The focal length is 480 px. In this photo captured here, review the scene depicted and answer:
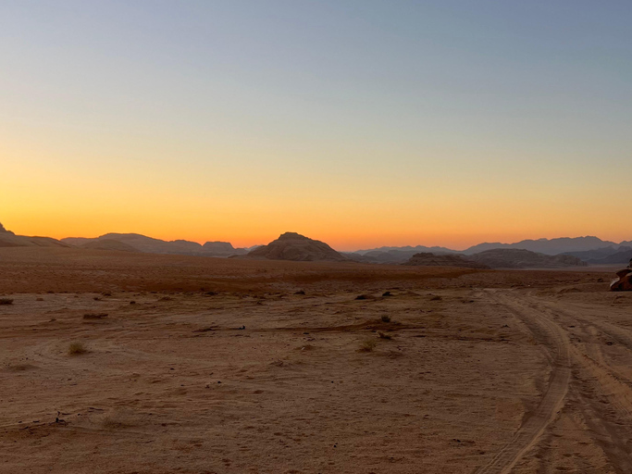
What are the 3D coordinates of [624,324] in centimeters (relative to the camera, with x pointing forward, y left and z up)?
(1333, -862, -245)

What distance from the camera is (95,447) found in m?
5.16

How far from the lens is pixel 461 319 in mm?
15111

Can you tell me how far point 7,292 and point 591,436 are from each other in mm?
23566

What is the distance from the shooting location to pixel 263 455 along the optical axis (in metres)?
5.05

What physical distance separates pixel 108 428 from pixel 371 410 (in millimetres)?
3343

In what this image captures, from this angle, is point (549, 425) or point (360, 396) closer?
point (549, 425)

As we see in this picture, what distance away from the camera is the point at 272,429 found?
19.1 ft

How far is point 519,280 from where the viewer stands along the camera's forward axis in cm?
3995

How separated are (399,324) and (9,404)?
10.3m

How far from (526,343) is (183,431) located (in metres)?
8.62

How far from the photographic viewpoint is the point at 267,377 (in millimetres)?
8257

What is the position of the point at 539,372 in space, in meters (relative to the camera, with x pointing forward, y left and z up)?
(8.49, -3.97, -2.42)

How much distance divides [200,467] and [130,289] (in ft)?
78.8

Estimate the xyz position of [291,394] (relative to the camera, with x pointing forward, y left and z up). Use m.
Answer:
(7.25, 0.37, -2.41)

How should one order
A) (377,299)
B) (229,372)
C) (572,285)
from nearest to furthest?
(229,372), (377,299), (572,285)

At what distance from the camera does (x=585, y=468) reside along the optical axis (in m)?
4.63

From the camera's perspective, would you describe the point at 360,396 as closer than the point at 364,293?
Yes

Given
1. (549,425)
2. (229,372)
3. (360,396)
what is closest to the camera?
(549,425)

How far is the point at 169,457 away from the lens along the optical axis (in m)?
4.94

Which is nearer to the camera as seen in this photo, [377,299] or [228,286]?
[377,299]

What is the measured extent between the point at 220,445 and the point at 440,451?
2402mm

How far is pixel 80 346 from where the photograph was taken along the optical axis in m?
10.3
